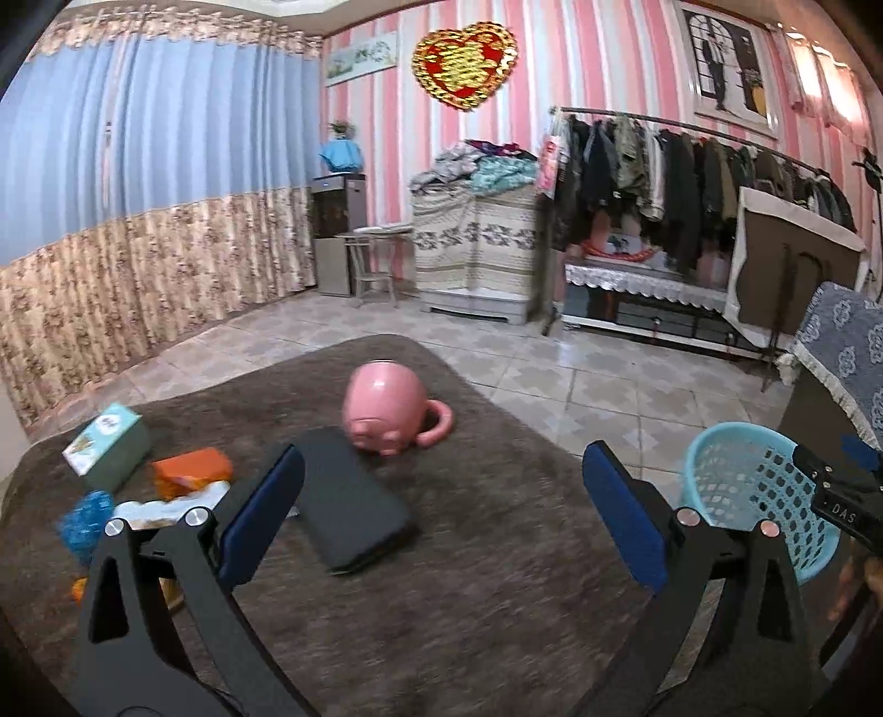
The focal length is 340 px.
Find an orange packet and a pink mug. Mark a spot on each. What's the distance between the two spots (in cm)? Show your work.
Orange packet: at (190, 469), depth ~ 24.1 cm
Pink mug: at (389, 411), depth ~ 29.7 cm
Offset across the image ~ 19.6 cm
Depth offset = 29.7 - 24.1 = 5.6 cm
Straight-line distance = sqrt(offset across the image**2 + depth offset**2) = sqrt(19.6**2 + 5.6**2) = 20.4 cm
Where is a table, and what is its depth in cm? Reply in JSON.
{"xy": [469, 578], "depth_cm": 19.4}
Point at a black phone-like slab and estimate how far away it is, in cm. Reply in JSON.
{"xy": [353, 509], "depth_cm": 23.5}
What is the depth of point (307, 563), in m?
0.200
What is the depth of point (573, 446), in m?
1.031
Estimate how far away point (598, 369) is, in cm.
151.2
